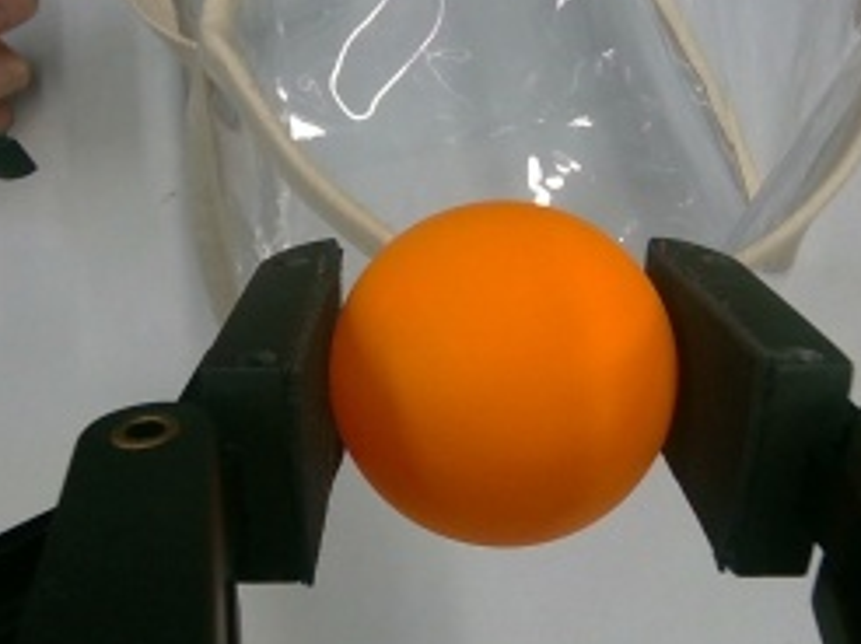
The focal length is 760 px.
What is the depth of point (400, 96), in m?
0.385
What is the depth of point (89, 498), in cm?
6.4
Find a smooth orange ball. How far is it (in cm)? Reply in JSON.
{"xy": [505, 362], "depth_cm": 8.5}
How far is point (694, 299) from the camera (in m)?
0.092
